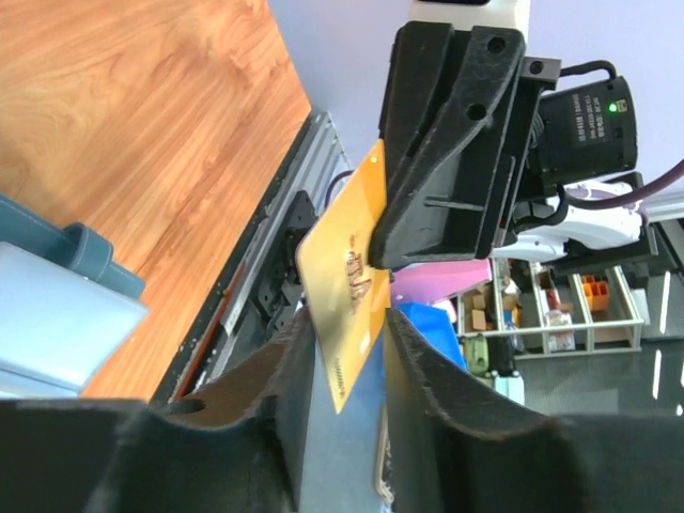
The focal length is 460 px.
- Depth of the point at 283,190 from the viewer? Tell me briefly.
- About 57.4cm.
- If I'm looking through this camera, how far away is the point at 121,483? Answer in a sentence.
- It's about 3.0cm away.
- quick q: the point at 222,211 farther from cam than the point at 374,444? Answer yes or no.
- No.
- Which is the more faraway one, the point at 478,25 or the point at 238,277? Answer in a sentence.
- The farther one is the point at 238,277.
- How far from the camera would you say the point at 247,24 is? Answer in a sentence.
- That's 54.8cm.
